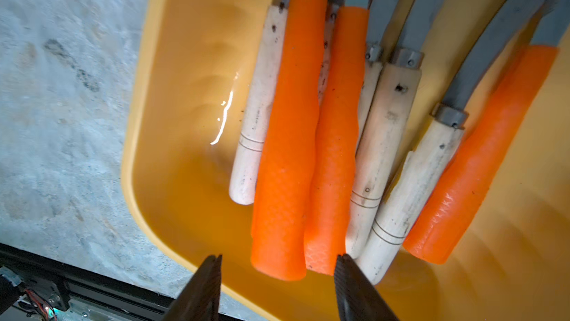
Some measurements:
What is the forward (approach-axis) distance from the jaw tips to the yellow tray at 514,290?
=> 1.1in
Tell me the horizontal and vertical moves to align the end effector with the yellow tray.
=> 5.9in right / 2.3in down
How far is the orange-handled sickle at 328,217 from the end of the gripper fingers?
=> 2.2in
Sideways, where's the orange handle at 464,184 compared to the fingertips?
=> 4.8in right
